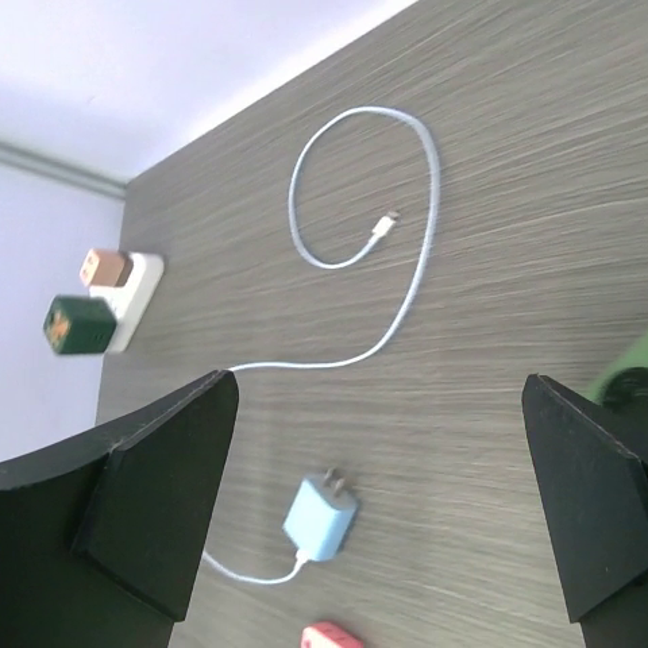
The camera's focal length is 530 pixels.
Is the plug @ (320,516) left or right of the robot hand?
(a) left
(b) right
Answer: a
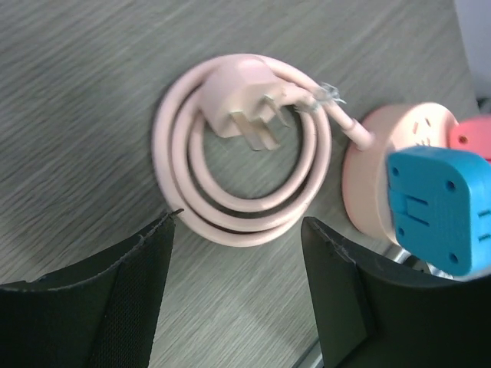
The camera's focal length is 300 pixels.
Is the blue plug @ (439,185) left or right of the robot hand?
(a) left
(b) right
Answer: b
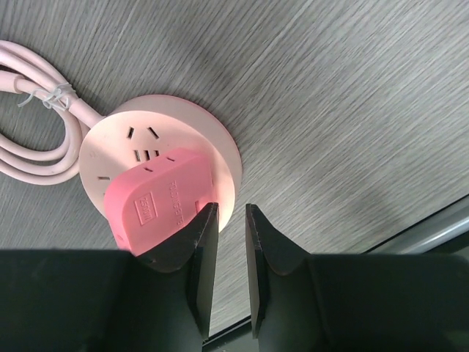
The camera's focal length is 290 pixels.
Is the plug @ (155,197) left or right of the robot hand?
(a) right
(b) left
Answer: b
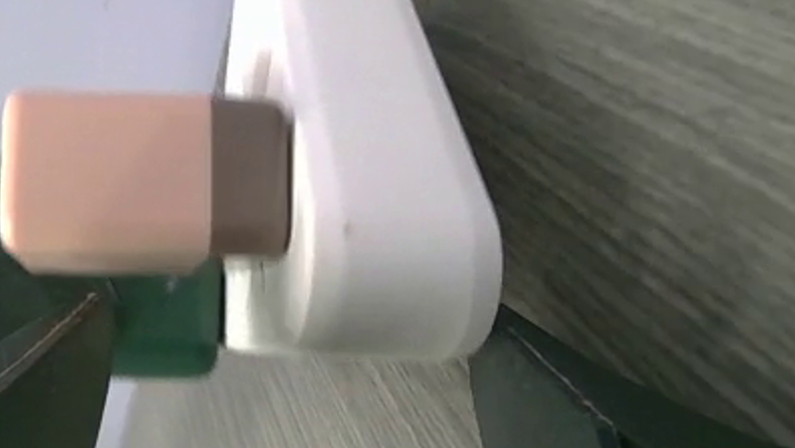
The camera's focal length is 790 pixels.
Is the white socket block @ (386,272) left or right of the robot hand?
(a) right
(b) left
Answer: a
